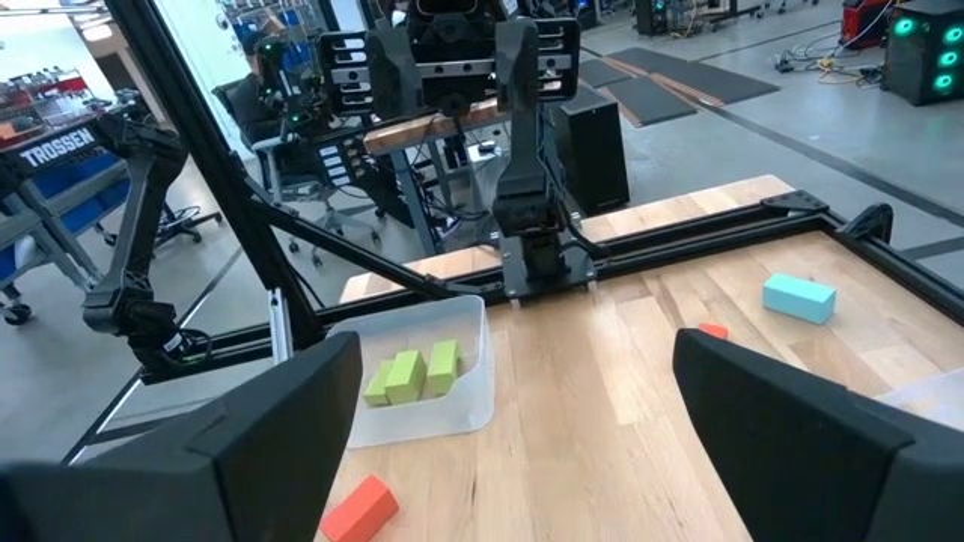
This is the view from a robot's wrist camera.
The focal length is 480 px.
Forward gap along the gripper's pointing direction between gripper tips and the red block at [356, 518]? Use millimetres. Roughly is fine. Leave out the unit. 214
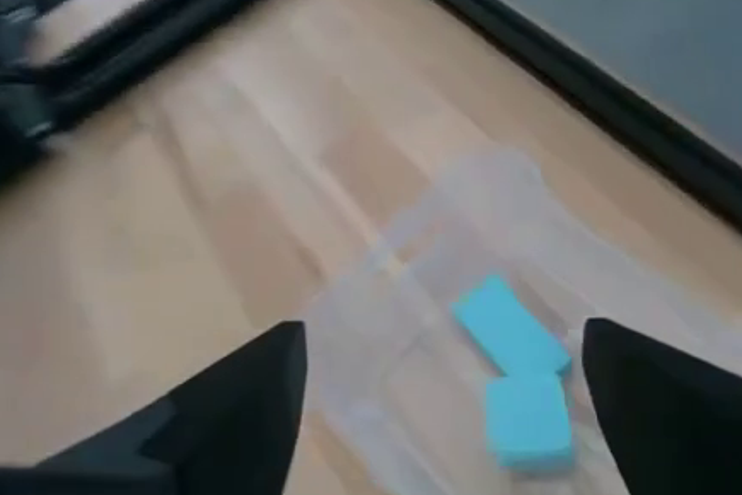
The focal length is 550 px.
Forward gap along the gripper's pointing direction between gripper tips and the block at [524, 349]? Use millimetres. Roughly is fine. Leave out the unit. 136
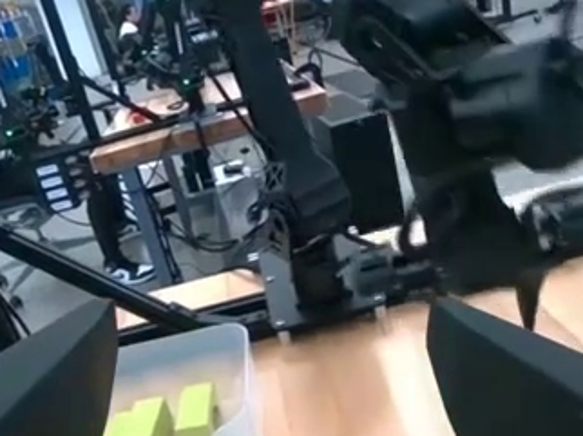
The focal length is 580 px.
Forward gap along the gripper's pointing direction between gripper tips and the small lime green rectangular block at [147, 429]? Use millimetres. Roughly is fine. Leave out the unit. 306
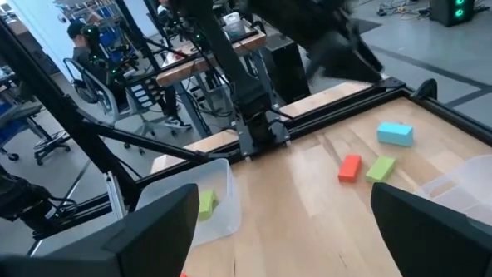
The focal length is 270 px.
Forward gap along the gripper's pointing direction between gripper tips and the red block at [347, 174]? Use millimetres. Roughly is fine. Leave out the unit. 348
